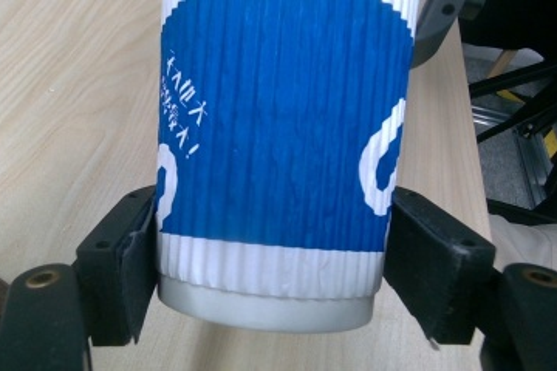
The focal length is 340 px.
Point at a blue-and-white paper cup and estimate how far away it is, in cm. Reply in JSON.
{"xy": [285, 70], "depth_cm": 6.0}
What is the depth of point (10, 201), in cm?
17.2
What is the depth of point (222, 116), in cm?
6.1
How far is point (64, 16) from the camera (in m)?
0.255
